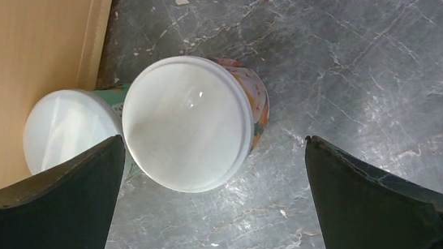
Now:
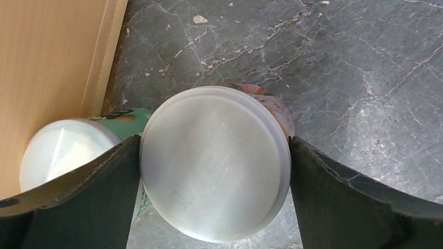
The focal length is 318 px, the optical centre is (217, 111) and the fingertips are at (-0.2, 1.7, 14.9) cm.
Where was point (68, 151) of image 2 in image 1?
[64, 117]
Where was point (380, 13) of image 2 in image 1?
out of view
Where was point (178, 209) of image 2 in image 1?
[157, 164]
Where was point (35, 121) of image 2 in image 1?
[35, 93]
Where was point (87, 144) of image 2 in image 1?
[80, 110]
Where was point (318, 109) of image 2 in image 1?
[291, 80]
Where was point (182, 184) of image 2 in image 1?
[159, 142]
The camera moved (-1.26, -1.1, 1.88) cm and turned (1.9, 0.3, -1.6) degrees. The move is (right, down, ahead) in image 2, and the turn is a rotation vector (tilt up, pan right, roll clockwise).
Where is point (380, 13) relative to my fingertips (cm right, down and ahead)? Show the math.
Match in image 1: out of view, so can't triangulate
Depth ≈ 17.0 cm
Right of the camera = (x - centre x) × depth / focal length = (380 - 217) × 17.0 / 318 = 8.7 cm
Down from the camera = (y - centre y) × depth / focal length = (13 - 111) × 17.0 / 318 = -5.2 cm
Offset = (right, down, depth) - fingertips = (8.7, -5.2, 17.0) - (-0.2, 1.7, 14.9) = (8.9, -6.9, 2.1) cm
Is that point where the fingertips would close? no
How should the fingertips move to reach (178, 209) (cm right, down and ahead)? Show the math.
Match in image 1: (157, 164)
Lens distortion: small
Corrected for the turn = (157, 164) rotated by (-1.9, -0.3, 1.6) degrees = (153, 173)
Shift in y = 173 - 209 = -36 px
Pixels from centre = 173 - 111 = 62 px
Depth = (focal length × move down - pixels from centre × move ahead) / shift = (318 × (-1.1) - 62 × 1.88) / (-36) = (-349.8 - 116.56) / (-36) = -466.36 / (-36) = 13.0 cm
Right of the camera = (x - centre x) × depth / focal length = (178 - 217) × 13.0 / 318 = -1.6 cm
Down from the camera = (y - centre y) × depth / focal length = (209 - 111) × 13.0 / 318 = 4.0 cm
Offset = (right, down, depth) - fingertips = (-1.6, 4.0, 13.0) - (-0.2, 1.7, 14.9) = (-1.4, 2.3, -1.9) cm
Is that point where the fingertips would close? maybe
